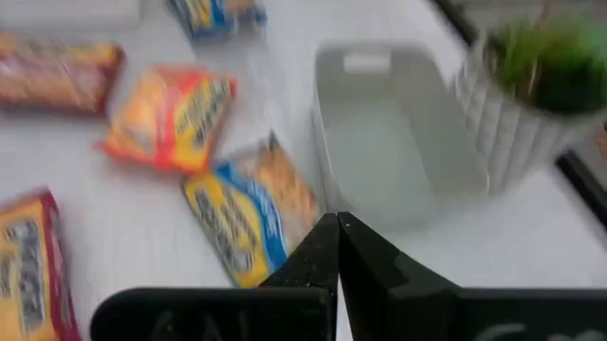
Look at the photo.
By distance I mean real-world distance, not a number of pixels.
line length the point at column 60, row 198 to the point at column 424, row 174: 38.7 cm
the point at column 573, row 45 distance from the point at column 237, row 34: 38.8 cm
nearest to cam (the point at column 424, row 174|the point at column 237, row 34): the point at column 424, row 174
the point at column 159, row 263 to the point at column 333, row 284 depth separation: 22.4 cm
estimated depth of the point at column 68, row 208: 30.0 cm
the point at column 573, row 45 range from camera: 23.3 cm
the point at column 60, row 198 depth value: 30.4 cm
